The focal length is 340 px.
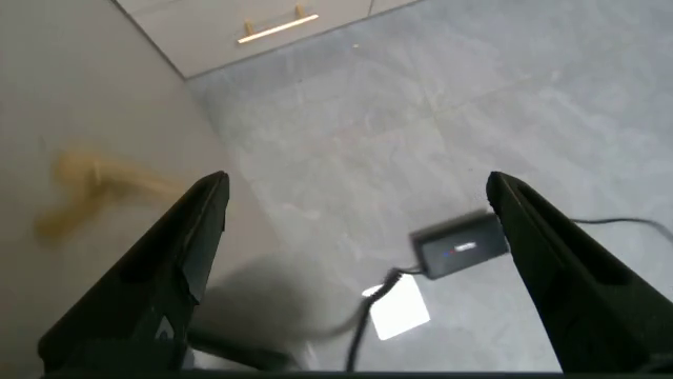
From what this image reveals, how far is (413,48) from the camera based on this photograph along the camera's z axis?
85.2cm

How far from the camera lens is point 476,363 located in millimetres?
764

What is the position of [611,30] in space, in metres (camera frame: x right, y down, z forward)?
(0.710, -0.405, 0.871)

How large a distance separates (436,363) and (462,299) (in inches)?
6.05

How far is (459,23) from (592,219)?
57.8 cm

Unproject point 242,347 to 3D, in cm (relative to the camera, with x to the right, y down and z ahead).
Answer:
(-19.8, 34.6, 75.1)

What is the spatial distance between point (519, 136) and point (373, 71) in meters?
0.392

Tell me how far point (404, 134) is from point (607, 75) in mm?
545

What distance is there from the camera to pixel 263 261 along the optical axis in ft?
2.501

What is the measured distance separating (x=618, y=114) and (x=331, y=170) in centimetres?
73.3

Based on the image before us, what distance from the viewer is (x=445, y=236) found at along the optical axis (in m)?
0.751

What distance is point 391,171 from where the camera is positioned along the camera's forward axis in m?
0.801

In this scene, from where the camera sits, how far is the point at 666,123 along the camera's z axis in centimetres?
85.5

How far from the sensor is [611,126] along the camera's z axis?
84.6 cm

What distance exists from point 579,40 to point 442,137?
17.68 inches

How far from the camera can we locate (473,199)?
2.608 ft

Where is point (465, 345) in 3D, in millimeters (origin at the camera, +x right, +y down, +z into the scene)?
(294, 348, 763)

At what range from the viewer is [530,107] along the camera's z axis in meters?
0.849
